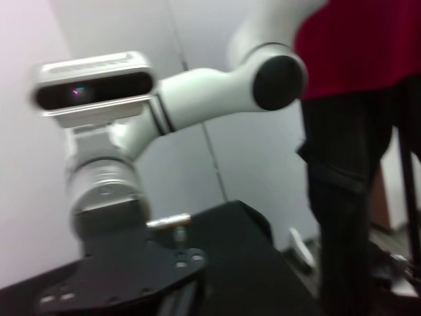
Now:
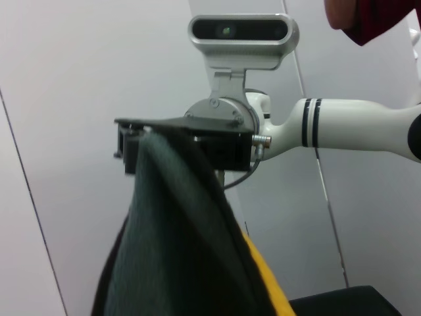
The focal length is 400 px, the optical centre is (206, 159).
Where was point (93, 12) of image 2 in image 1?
out of view
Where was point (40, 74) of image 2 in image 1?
out of view
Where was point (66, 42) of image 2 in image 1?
out of view
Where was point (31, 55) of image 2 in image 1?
out of view
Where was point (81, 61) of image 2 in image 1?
out of view
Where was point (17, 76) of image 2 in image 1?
out of view
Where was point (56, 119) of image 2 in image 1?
out of view
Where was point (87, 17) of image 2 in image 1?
out of view
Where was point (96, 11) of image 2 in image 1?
out of view
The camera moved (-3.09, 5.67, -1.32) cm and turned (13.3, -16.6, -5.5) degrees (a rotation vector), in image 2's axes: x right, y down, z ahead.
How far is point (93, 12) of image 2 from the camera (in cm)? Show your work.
In image 1: out of view, so can't triangulate
Depth by eye ~ 66.4 cm
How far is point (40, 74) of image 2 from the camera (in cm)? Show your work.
In image 1: out of view, so can't triangulate
Depth by eye ~ 66.6 cm
